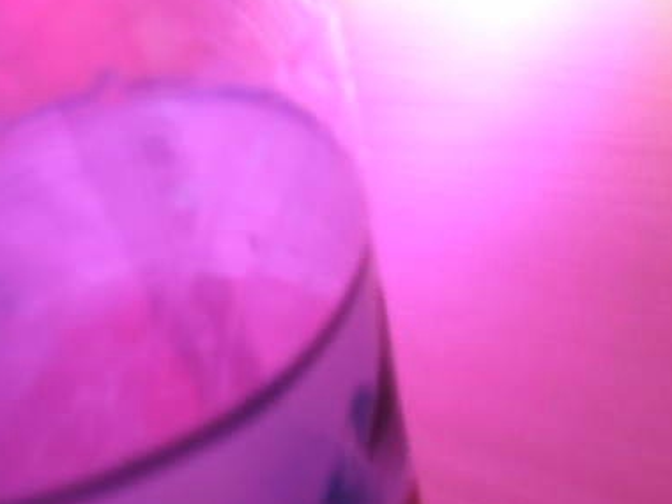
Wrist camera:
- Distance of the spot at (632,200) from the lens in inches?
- 10.2 inches.
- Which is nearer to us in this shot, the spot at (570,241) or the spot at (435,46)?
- The spot at (570,241).
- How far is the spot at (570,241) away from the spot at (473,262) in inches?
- 1.2 inches.
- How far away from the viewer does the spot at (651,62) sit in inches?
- 12.2 inches.
